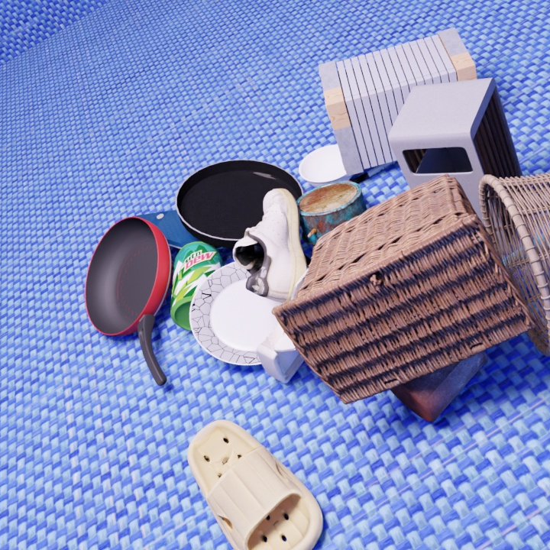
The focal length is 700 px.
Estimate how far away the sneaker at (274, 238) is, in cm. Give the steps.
Edge pixels: (274, 188), (274, 300)
True size parallel to the image plane ≈ 17.2 cm
Apparent size = 300 - 188 = 112 px
Depth = focal length × true size / apparent size = 700 × 17.2 / 112 = 107.5 cm
